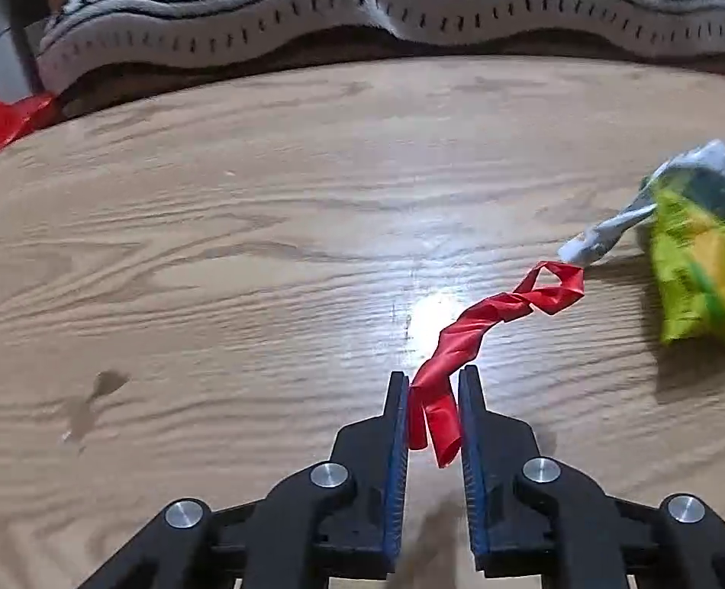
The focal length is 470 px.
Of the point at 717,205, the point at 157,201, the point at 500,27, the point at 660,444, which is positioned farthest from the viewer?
the point at 500,27

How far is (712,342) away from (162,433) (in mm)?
252

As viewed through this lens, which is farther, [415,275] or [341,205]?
[341,205]

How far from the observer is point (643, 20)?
65.3cm

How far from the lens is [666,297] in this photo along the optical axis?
0.556 ft

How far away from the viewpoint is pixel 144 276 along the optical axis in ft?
0.766

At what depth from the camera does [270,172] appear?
0.913ft

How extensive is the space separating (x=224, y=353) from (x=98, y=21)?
2.570ft

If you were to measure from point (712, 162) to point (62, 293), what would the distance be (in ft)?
1.162

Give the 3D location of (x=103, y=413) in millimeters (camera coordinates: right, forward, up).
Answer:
(-119, 185, -54)

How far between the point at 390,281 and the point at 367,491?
0.482 feet

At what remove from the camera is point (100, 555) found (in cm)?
14.6

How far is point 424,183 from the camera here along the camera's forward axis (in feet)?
0.854

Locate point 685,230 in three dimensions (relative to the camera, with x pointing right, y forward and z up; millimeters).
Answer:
(141, 170, 27)

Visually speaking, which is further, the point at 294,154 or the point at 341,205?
the point at 294,154

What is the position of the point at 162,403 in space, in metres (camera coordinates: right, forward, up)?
(-0.088, 0.188, -0.047)

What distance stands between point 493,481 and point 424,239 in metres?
0.169

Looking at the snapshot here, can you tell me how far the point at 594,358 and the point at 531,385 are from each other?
0.105 ft

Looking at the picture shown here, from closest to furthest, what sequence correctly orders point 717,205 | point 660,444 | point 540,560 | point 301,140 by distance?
1. point 540,560
2. point 660,444
3. point 717,205
4. point 301,140

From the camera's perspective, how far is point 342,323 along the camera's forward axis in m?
0.206

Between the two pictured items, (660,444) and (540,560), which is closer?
(540,560)

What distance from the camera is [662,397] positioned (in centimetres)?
16.7

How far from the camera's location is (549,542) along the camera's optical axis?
0.063m
